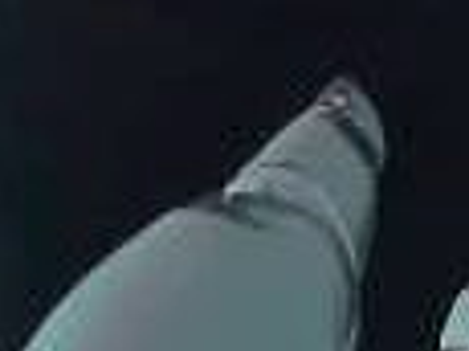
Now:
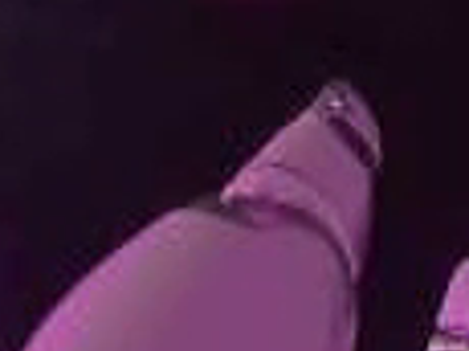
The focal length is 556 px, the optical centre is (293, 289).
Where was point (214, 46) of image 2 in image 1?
[210, 25]
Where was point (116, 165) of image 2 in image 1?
[111, 140]
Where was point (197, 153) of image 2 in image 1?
[195, 133]
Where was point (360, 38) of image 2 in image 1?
[355, 23]
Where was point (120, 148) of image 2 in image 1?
[116, 124]
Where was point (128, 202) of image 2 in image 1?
[123, 176]
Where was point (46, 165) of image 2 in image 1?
[42, 138]
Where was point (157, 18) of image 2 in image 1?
out of view
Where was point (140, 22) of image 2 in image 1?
out of view
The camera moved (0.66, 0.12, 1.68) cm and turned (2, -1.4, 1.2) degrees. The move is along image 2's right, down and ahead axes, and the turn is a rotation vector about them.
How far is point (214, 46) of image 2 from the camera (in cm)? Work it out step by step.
In image 1: (210, 25)
Lens distortion: too large to triangulate
Depth by eye ~ 77.8 cm
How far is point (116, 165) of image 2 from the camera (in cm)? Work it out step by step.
In image 1: (111, 140)
Lens distortion: too large to triangulate
Depth by eye ~ 78.2 cm
